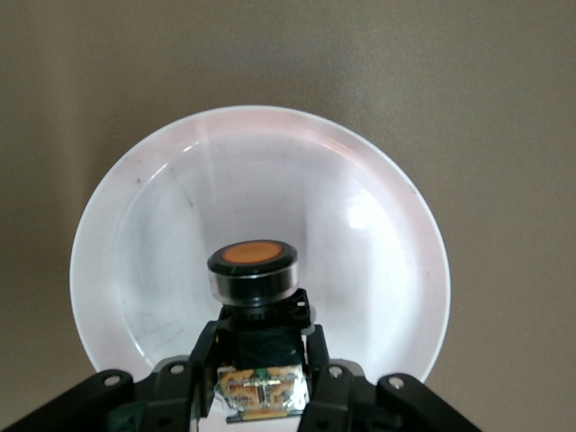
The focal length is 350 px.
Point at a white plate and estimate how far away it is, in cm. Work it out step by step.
Location: (225, 175)
Endpoints: (75, 241), (443, 245)
Size in the image = √((443 - 75)² + (245 - 241)²) = 368 px
True size ≈ 17.7 cm
Depth = focal length · true size / size in the image = 350 · 17.7 / 368 = 16.8 cm
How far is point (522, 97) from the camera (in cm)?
16.5
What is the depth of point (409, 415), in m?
0.095
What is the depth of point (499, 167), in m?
0.171
